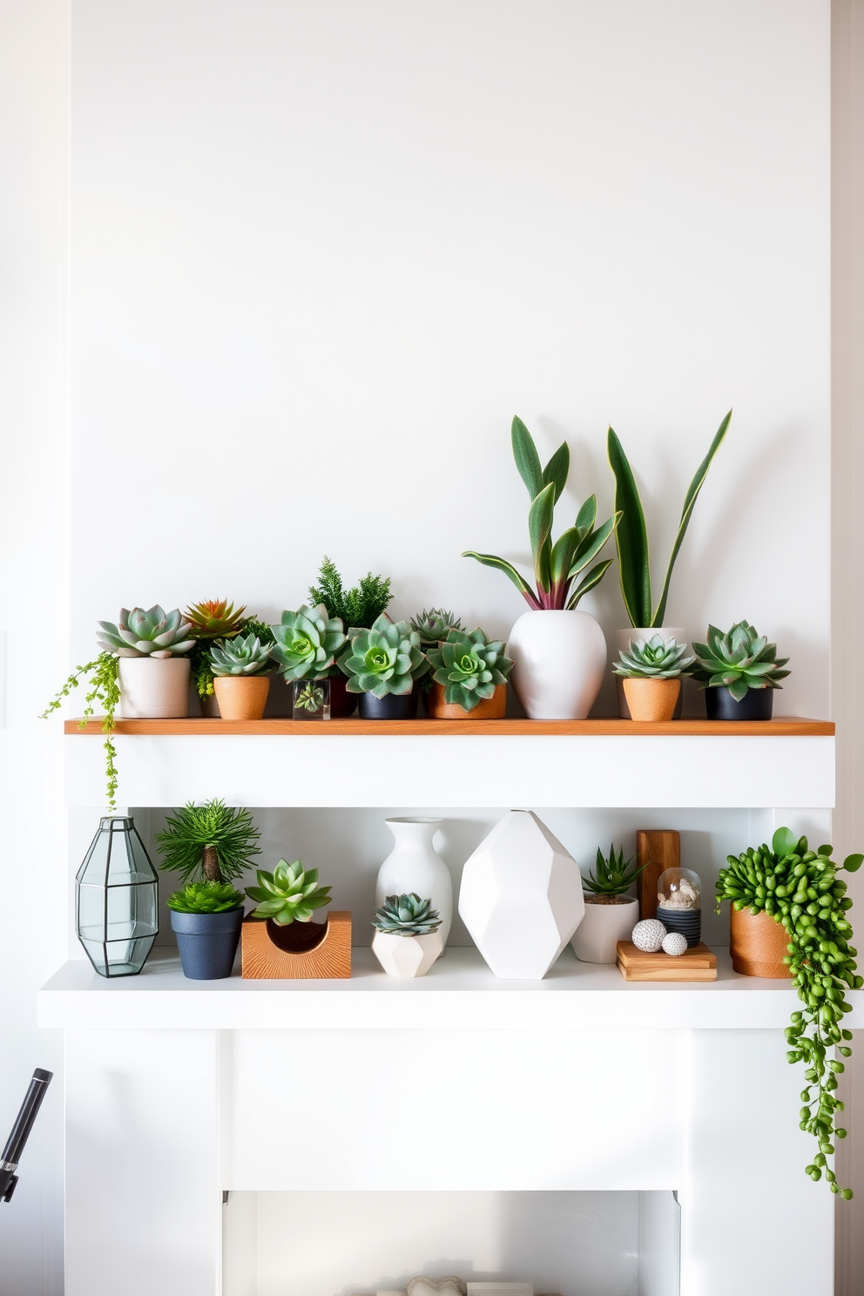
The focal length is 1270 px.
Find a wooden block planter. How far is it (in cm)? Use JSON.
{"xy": [297, 948], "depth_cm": 200.3}
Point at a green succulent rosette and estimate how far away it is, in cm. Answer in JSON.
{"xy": [469, 666], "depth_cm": 192.6}
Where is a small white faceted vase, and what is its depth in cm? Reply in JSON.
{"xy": [521, 897], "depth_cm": 191.1}
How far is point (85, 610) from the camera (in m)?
2.107
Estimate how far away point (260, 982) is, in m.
1.923
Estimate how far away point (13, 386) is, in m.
2.248
